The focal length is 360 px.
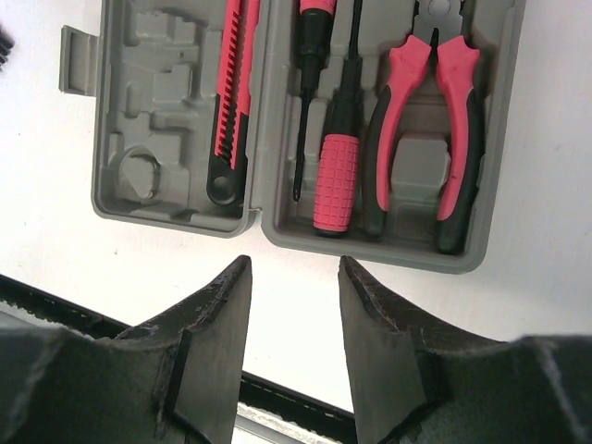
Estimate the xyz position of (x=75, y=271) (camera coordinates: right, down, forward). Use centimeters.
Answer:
(-18.2, 4.1, 29.2)

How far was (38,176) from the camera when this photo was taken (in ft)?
0.977

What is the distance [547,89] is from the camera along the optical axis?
7.33 inches

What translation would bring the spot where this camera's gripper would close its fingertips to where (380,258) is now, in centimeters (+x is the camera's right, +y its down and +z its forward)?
(4.6, 0.3, 4.4)

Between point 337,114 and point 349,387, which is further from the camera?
point 349,387

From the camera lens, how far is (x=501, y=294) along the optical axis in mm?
199

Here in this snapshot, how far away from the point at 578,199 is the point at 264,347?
0.203m

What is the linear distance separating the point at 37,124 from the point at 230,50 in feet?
0.625

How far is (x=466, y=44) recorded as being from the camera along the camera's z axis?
0.606 feet

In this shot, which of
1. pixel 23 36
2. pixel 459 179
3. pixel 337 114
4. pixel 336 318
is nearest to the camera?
pixel 459 179

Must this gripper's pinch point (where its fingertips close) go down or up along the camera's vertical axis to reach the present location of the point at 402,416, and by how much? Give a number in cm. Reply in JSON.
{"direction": "down", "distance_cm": 1.9}

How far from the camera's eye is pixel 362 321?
94mm

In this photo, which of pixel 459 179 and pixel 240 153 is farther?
pixel 240 153

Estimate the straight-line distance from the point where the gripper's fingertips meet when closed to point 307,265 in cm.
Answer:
8.4

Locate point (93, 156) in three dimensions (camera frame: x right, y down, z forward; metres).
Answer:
(-0.144, -0.045, 0.251)

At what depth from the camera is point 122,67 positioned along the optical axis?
0.831 ft

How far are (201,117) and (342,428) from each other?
0.736ft

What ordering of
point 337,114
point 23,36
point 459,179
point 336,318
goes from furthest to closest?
point 23,36 > point 336,318 > point 337,114 > point 459,179

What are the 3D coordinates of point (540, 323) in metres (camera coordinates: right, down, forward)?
(0.131, 0.055, 0.194)

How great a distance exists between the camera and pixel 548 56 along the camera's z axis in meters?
0.185

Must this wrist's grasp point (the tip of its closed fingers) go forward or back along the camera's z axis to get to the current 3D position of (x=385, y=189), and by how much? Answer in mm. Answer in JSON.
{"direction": "forward", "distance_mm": 44}

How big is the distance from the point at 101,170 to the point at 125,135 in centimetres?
3.0

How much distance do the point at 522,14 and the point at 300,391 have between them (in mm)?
245

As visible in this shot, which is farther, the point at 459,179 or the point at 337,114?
the point at 337,114

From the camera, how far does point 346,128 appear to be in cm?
19.8

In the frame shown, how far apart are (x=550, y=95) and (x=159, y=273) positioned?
26.9 centimetres

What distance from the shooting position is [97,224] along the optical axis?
0.282m
